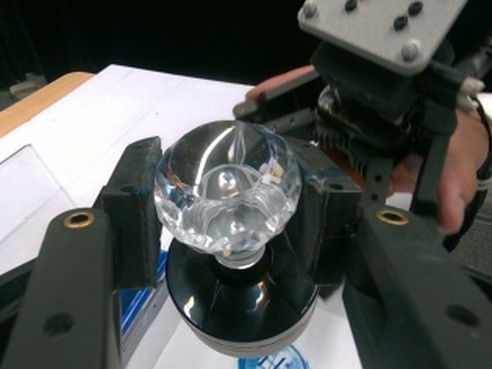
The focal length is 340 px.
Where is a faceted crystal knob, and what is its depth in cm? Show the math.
Pixel: (227, 175)
Endpoints: (165, 155), (288, 219)
Span in the image = √((288 - 165)² + (219 - 155)²) = 139 px
Physical span ≈ 3.9 cm
Distance from the camera = focal length × physical span / span in the image = 340 × 3.9 / 139 = 9.5 cm
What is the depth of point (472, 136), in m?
0.19
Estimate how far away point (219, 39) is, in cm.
84.8
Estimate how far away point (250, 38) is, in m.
0.80
